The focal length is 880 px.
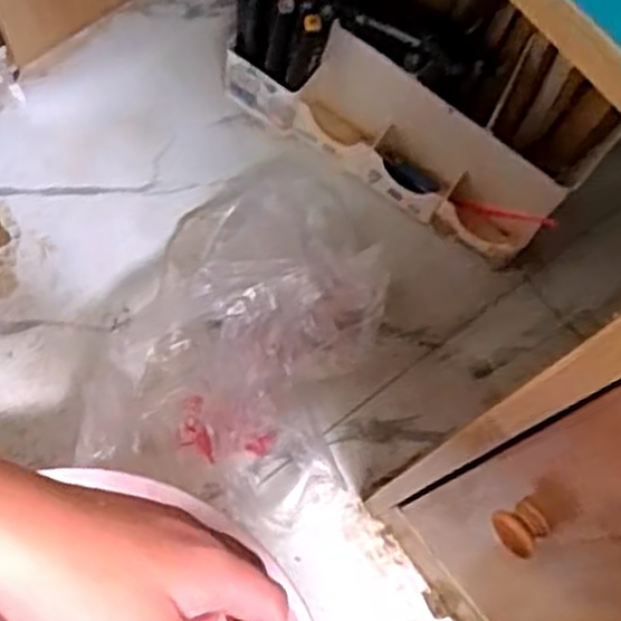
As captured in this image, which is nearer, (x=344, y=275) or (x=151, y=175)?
(x=344, y=275)

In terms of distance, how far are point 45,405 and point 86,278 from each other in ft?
0.409

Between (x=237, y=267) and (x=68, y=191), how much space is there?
0.234m

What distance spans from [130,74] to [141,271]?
0.675 feet

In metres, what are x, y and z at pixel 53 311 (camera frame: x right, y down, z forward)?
(-0.236, 0.000, 0.788)

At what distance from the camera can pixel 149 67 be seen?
0.863 meters

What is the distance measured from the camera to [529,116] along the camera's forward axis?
0.783 meters

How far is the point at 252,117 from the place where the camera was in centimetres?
83.8

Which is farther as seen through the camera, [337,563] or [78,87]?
[78,87]

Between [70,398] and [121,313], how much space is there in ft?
0.298

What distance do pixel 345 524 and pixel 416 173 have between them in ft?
1.061

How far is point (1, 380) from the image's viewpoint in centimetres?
75.7

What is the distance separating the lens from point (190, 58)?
86.9 cm

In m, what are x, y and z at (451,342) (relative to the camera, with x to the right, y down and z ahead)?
(0.128, 0.029, 0.811)

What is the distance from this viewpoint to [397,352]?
79.7 centimetres

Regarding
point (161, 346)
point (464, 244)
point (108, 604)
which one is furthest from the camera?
point (464, 244)

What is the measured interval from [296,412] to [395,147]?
0.857ft

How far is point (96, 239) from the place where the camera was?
0.807m

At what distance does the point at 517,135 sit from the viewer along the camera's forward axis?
0.800m

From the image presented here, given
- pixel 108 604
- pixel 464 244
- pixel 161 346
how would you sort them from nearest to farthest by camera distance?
pixel 108 604, pixel 161 346, pixel 464 244

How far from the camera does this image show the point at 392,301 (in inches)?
32.99

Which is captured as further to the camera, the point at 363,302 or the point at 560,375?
the point at 363,302

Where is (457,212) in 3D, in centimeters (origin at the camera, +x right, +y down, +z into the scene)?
(13.2, -8.8, 80.6)
